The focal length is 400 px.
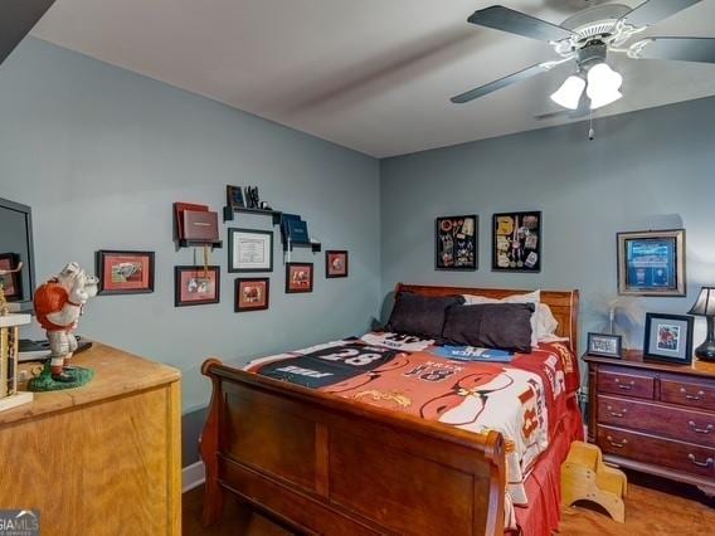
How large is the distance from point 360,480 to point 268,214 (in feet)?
6.94

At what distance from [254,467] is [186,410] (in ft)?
2.82

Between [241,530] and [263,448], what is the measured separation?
1.84 ft

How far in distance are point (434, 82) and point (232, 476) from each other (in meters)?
2.58

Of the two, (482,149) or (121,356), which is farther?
(482,149)

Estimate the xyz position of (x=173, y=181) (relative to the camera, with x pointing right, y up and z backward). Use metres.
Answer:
(-1.19, 0.56, -2.59)

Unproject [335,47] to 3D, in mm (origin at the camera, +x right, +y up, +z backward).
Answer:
(-115, 1171, -2115)

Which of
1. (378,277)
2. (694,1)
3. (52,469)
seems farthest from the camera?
(378,277)

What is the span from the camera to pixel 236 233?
9.62ft

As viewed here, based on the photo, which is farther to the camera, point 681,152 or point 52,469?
point 681,152

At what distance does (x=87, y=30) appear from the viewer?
1983 millimetres

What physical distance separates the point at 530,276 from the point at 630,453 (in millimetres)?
1457

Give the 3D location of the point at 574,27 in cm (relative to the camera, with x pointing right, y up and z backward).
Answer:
(88, 98, -161)

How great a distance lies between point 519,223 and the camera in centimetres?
348

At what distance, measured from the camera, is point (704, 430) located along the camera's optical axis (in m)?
2.35

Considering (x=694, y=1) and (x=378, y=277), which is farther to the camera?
(x=378, y=277)

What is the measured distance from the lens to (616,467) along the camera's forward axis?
2.61 m

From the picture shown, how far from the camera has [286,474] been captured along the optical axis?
6.28ft

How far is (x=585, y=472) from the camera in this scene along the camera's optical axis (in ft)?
7.60

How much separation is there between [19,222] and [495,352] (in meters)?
2.70

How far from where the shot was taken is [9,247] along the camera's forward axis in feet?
5.03

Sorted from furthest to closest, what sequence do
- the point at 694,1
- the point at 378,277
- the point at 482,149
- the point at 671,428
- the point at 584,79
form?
the point at 378,277, the point at 482,149, the point at 671,428, the point at 584,79, the point at 694,1

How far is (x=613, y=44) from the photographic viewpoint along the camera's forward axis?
1.72 meters
